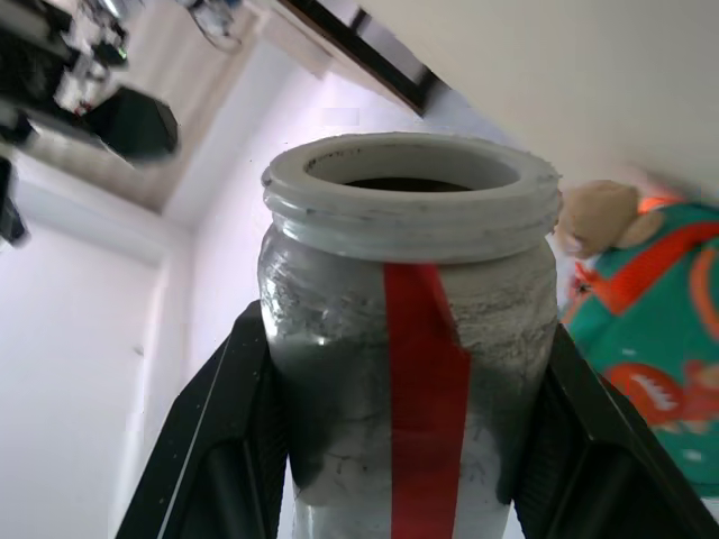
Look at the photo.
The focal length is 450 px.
> camera to the jar located at (x=409, y=338) distance pls
(in centimeters) Digits only.
5.8
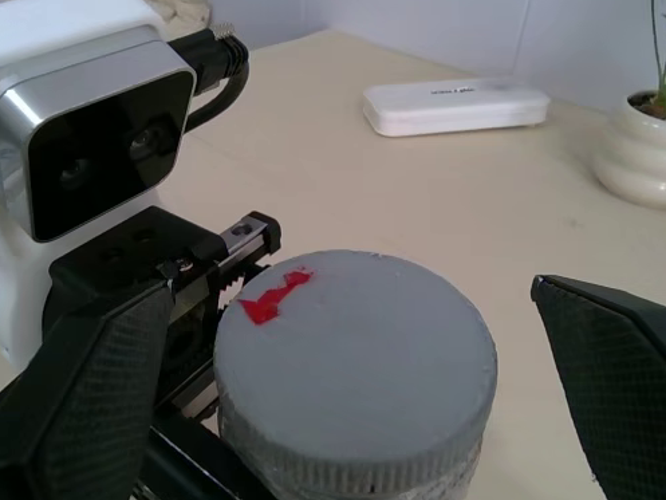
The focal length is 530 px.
> camera to the lid located at (x=354, y=378) distance pls
(in centimeters) Digits only.
9.2
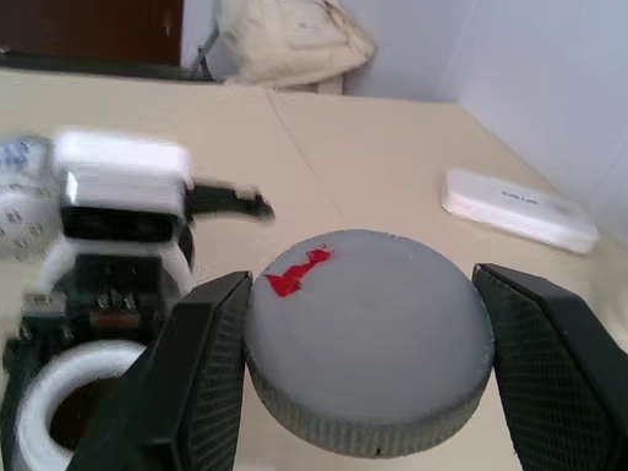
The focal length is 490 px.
> camera to the spot at pixel (x=299, y=280) distance pls
(in centimeters) Digits only.
9.9
